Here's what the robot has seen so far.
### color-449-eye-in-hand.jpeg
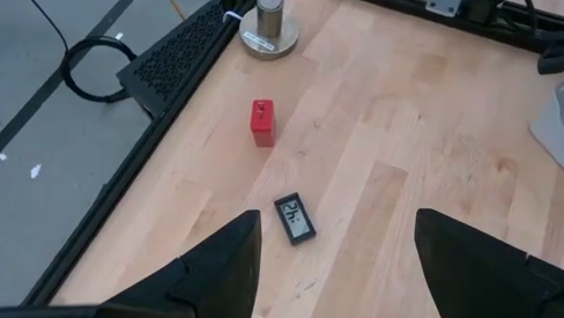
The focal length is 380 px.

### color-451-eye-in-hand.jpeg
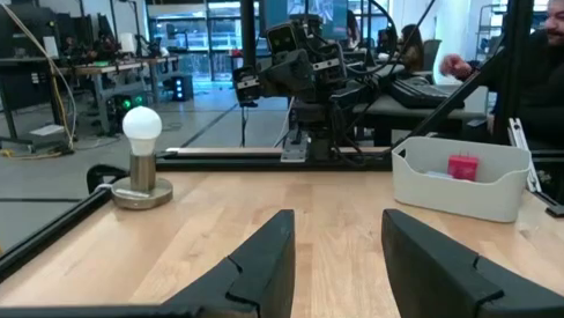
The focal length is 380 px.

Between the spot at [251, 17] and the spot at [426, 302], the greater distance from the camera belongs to the spot at [251, 17].
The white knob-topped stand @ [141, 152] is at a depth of 0.604 m.
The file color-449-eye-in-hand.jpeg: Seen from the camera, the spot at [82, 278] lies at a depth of 0.483 m.
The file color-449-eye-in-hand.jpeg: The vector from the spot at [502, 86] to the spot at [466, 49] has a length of 0.085 m.
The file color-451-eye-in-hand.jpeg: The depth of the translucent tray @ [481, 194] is 0.502 m.
